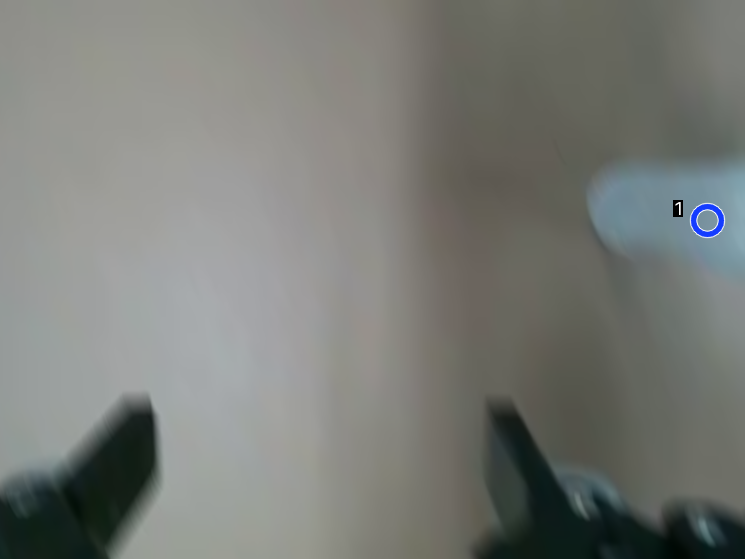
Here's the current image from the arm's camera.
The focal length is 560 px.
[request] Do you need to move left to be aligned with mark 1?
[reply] No
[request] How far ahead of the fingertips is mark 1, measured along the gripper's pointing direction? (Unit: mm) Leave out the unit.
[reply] 263
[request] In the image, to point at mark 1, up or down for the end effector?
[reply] up
